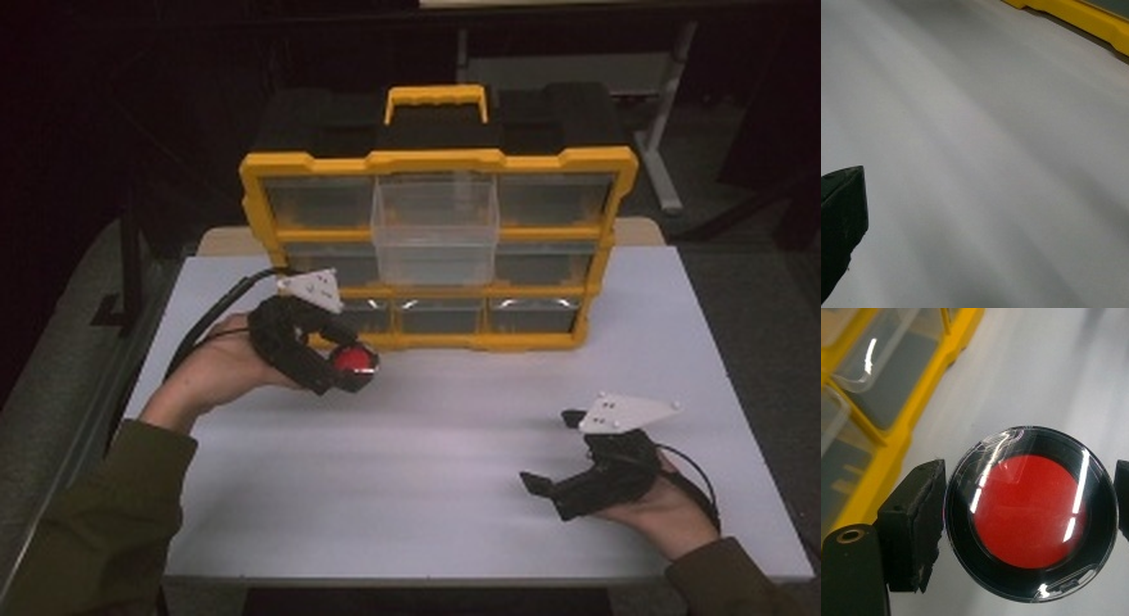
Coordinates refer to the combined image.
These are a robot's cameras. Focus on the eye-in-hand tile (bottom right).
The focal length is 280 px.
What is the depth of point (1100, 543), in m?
0.081
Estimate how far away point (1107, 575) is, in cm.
21.3
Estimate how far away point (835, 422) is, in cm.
15.0
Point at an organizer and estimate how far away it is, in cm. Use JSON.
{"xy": [893, 429], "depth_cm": 22.2}
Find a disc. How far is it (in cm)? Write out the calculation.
Position in the image: (1030, 512)
Edges: (1024, 426), (1036, 599)
Size in pixels = sqrt((1036 - 1024)^2 + (599 - 426)^2) = 173 px
Actual size ≈ 5.1 cm
Depth = focal length * actual size / size in pixels = 280 * 5.1 / 173 = 8.3 cm
